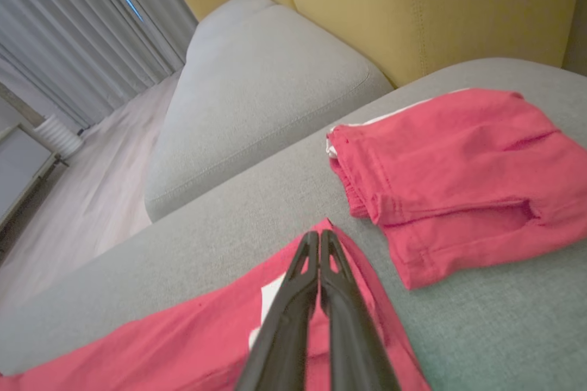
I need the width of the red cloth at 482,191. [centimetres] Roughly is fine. 15 centimetres
